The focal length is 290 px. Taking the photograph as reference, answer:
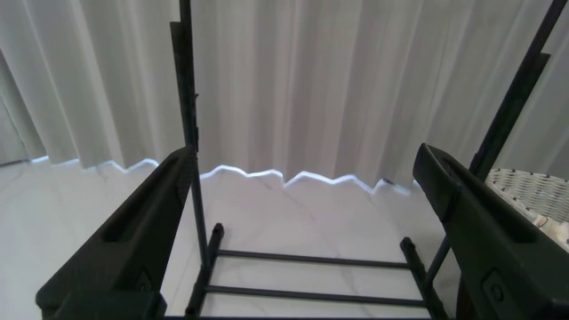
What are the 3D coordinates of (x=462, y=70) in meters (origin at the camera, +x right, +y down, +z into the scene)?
(0.713, -0.360, 1.133)

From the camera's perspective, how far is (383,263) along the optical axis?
101.9 centimetres

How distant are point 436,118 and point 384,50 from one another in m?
0.38

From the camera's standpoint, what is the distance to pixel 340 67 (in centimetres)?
117.3

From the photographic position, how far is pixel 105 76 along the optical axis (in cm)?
118.8

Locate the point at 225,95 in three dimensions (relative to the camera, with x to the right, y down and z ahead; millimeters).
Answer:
(-248, -286, 1255)

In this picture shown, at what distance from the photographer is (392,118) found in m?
1.25

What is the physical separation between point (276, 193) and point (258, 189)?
0.09 meters

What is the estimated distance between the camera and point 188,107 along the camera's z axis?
628 millimetres

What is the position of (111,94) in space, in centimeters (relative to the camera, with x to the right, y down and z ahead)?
(-73.4, -28.7, 123.2)

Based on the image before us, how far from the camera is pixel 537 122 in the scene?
4.036 ft

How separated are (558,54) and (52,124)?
2108 millimetres

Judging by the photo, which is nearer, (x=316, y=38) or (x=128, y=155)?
(x=316, y=38)

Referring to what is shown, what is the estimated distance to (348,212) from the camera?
49.32 inches

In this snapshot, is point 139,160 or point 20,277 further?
point 139,160

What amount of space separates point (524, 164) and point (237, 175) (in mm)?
1353

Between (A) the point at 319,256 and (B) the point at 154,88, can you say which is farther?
(B) the point at 154,88

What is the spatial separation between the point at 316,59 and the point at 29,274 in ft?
4.04

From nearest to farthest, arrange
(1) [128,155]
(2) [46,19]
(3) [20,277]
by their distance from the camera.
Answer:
(3) [20,277]
(2) [46,19]
(1) [128,155]

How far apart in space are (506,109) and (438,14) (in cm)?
60.0

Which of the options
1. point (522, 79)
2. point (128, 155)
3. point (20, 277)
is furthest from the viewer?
point (128, 155)

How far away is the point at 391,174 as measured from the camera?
1.42m

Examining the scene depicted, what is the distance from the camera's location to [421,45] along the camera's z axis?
110.3 centimetres
